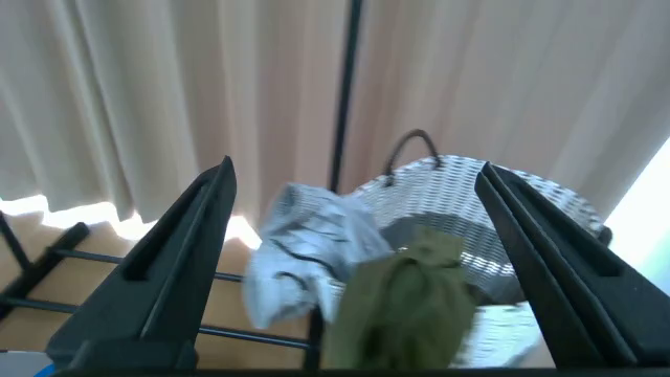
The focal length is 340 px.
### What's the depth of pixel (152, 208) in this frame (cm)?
About 97.0 cm

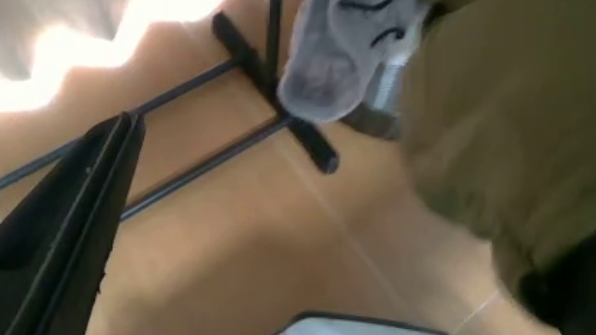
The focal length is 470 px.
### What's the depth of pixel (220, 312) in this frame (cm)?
About 74.0 cm

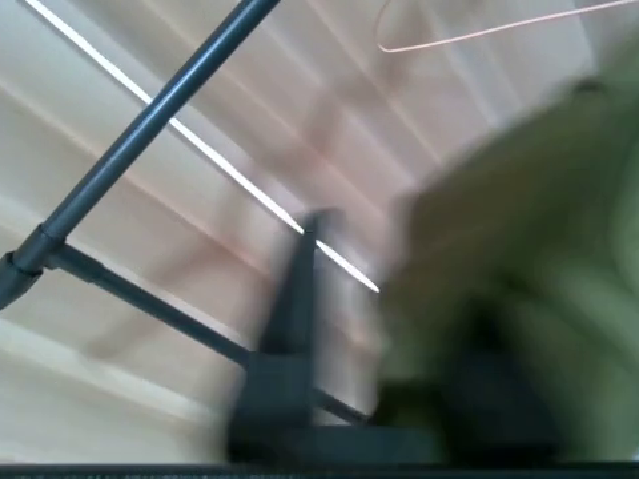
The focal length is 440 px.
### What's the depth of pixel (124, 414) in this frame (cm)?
About 80.1 cm

